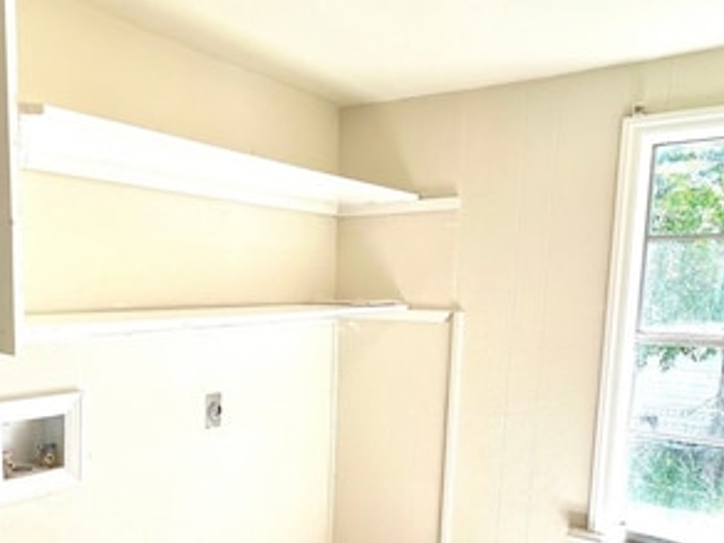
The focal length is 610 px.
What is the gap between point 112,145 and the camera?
5.15 ft

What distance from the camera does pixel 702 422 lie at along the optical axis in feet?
7.62

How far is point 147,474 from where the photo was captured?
6.21 ft

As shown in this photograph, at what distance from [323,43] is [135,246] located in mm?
906

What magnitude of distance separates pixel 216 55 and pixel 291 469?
1661mm

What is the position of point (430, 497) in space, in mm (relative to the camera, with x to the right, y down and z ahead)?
(276, 993, 2636)

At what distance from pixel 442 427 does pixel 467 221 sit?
2.79 feet

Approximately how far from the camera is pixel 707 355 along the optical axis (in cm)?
233

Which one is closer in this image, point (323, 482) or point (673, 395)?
point (673, 395)

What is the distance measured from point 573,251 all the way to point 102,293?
1.68m

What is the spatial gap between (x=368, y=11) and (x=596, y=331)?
136 cm

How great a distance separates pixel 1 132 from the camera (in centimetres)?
115

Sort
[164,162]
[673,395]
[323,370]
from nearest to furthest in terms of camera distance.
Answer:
[164,162]
[673,395]
[323,370]

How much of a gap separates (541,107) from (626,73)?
27cm

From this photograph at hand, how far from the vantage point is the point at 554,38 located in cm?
219

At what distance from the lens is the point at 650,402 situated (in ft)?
7.83

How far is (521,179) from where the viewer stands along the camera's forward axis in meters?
2.56

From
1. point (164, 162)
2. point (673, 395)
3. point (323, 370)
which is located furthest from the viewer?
point (323, 370)

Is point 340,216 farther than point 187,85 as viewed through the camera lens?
Yes

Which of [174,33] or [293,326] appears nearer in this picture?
[174,33]

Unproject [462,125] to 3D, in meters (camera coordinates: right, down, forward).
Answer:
(0.36, -0.55, 2.68)

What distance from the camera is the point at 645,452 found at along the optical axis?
7.82ft

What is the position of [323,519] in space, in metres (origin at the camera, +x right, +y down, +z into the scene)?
(-0.20, 1.20, 2.80)
